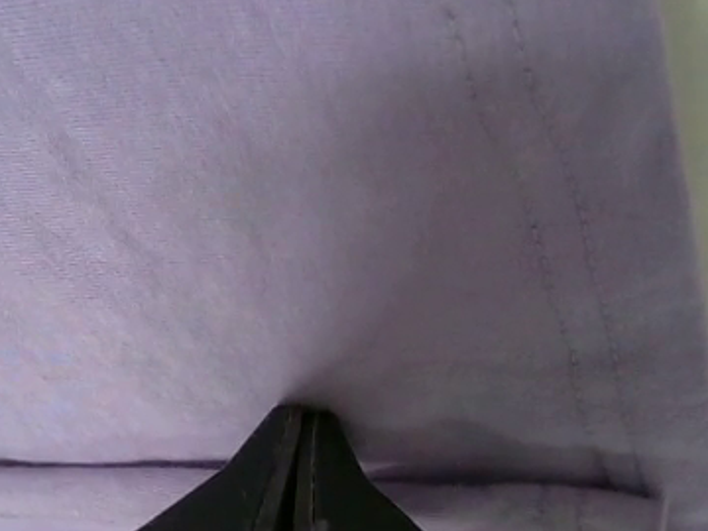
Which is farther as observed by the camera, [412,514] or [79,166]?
[412,514]

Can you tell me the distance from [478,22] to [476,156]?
0.058ft

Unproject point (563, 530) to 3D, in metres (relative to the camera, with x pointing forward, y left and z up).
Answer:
(0.141, -0.039, -0.050)

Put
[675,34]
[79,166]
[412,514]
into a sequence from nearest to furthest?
[675,34], [79,166], [412,514]

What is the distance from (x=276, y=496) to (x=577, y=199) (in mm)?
55

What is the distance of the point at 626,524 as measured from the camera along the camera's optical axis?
140 millimetres

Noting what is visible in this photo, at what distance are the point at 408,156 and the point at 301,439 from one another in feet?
0.17

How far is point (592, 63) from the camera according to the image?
0.297 feet

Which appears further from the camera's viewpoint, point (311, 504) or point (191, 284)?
point (191, 284)

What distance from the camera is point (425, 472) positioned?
0.15m

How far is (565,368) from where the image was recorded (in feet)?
0.41

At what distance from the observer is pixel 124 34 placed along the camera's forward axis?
0.322 ft

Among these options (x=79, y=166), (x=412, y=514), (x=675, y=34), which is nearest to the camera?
(x=675, y=34)

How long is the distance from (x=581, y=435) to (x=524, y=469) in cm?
1.5

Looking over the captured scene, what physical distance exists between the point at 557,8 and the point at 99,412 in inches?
4.66

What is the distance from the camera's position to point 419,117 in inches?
3.89

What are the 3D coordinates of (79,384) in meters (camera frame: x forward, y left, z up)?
(0.152, 0.055, -0.024)

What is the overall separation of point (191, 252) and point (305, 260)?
18mm

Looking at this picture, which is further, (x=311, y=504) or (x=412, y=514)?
(x=412, y=514)

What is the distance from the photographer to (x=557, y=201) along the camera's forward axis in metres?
0.10

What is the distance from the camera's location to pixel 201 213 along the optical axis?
116 millimetres

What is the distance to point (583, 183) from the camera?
0.331 feet

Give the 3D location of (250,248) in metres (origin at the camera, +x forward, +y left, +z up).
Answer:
(0.119, 0.016, 0.002)
